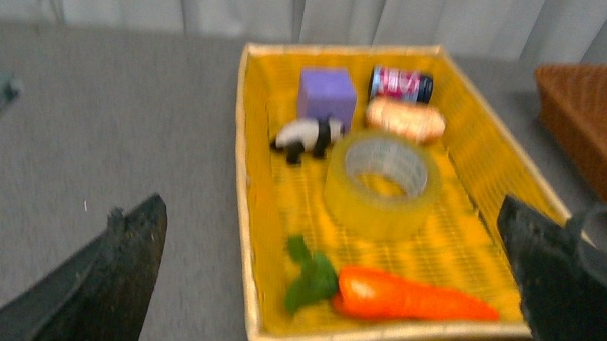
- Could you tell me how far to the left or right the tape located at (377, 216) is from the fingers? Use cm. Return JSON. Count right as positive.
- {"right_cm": 7.0}
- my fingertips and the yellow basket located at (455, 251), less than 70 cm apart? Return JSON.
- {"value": true}
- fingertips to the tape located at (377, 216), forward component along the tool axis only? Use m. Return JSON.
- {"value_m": 0.206}
